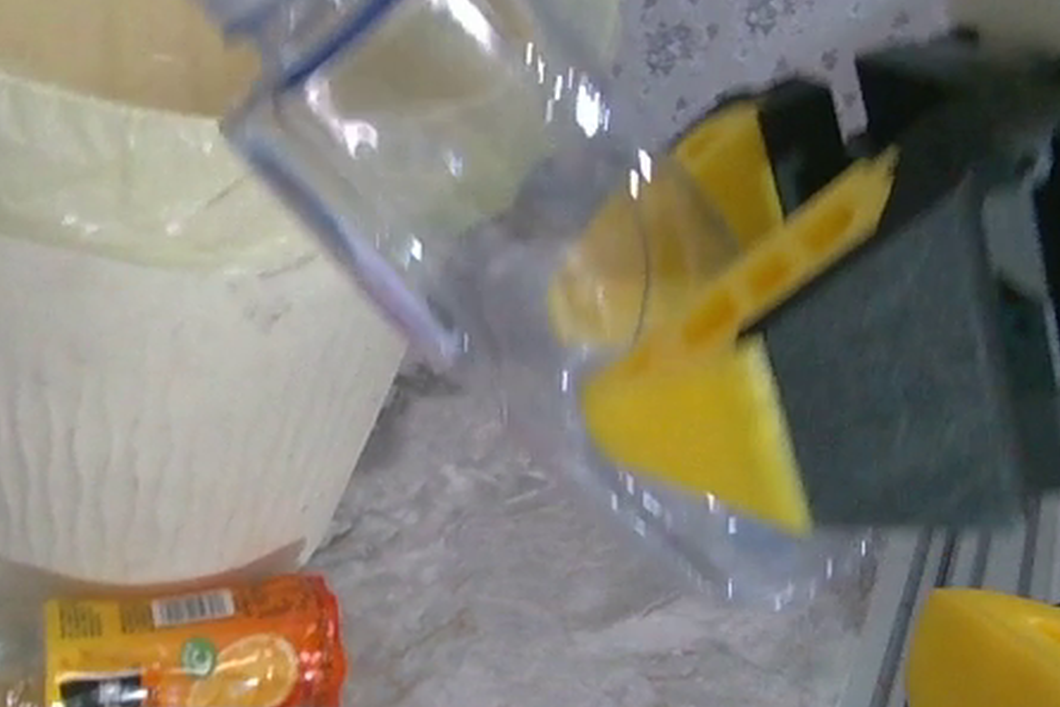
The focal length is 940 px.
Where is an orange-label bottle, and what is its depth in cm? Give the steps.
Position in the image: (241, 648)
Edges: (45, 681), (341, 648)
Size in pixels = sqrt((341 - 45)^2 + (681 - 648)^2) = 298 px
Actual size: about 11.9 cm
Depth = focal length * actual size / size in pixels = 940 * 11.9 / 298 = 37.5 cm
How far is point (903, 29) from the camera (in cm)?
65.6
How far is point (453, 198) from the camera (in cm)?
16.2
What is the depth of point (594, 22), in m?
0.350
